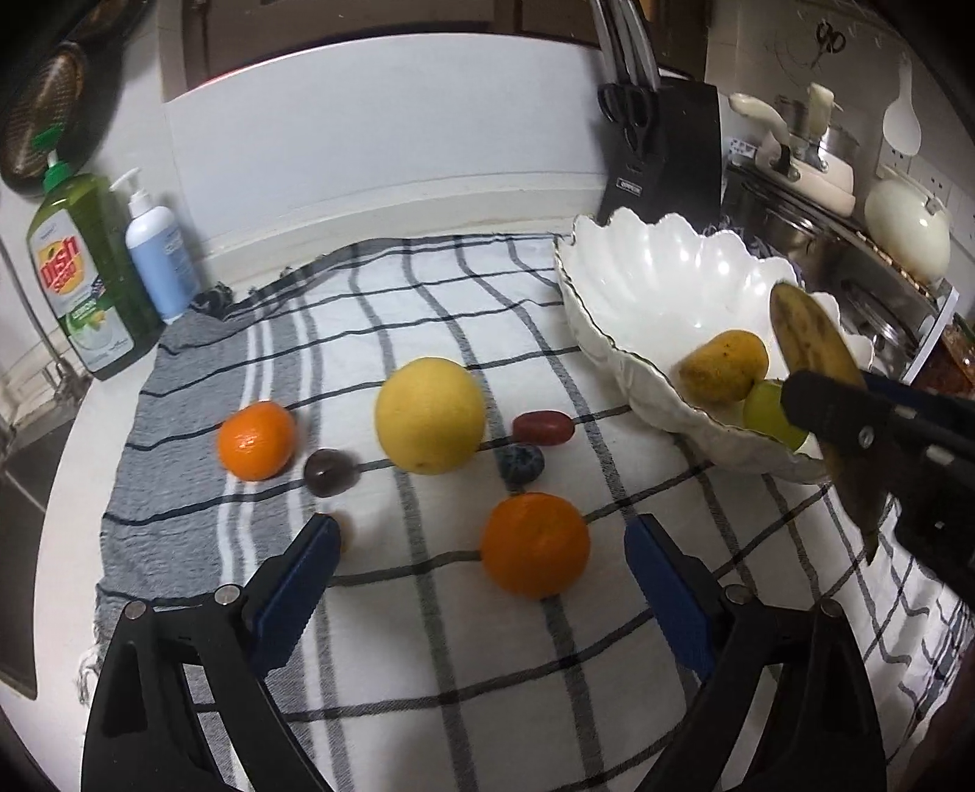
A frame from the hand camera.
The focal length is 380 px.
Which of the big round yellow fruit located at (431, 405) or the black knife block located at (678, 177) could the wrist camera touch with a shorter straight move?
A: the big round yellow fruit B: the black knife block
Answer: A
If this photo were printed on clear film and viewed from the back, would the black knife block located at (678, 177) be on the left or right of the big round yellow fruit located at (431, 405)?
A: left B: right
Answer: A
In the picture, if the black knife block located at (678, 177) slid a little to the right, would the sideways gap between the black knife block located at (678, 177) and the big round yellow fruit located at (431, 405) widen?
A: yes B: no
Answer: A
